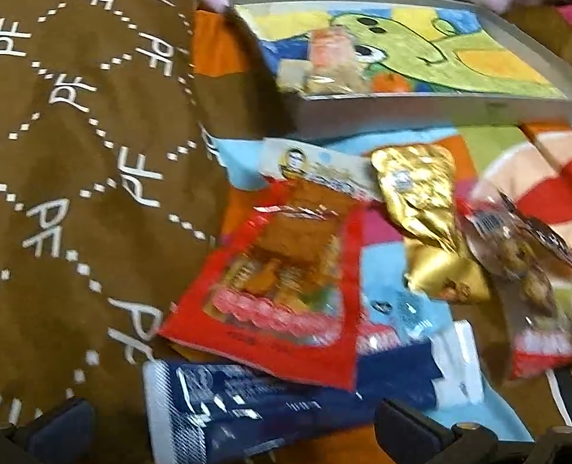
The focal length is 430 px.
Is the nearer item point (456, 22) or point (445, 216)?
point (445, 216)

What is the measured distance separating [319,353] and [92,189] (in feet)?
0.434

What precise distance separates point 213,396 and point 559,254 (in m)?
0.249

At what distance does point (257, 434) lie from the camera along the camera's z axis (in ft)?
0.525

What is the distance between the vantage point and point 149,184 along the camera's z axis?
0.774ft

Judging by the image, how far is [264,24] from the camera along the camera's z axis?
44.5cm

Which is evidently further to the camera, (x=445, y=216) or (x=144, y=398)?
(x=445, y=216)

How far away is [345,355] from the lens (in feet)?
0.545

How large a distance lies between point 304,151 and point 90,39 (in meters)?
0.161

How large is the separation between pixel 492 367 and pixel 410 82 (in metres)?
0.262

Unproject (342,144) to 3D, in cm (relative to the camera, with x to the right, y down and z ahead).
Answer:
(4.2, -6.6, 32.0)

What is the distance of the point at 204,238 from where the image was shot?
23.5cm

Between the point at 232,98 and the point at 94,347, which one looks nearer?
the point at 94,347

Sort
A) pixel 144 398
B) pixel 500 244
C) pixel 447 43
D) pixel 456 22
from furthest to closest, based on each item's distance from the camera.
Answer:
pixel 456 22 → pixel 447 43 → pixel 500 244 → pixel 144 398

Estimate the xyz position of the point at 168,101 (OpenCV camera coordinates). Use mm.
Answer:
(-72, -85, 262)

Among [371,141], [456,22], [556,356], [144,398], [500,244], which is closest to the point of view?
[144,398]

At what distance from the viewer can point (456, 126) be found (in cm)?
33.2

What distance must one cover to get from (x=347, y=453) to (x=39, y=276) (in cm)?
16.4

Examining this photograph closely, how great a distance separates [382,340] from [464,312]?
0.071 metres

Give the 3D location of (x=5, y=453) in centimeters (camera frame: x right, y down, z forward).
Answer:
(-5.8, 4.5, 6.7)

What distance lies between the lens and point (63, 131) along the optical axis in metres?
0.217

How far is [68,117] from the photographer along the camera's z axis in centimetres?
22.1

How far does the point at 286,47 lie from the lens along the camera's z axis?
0.408 meters
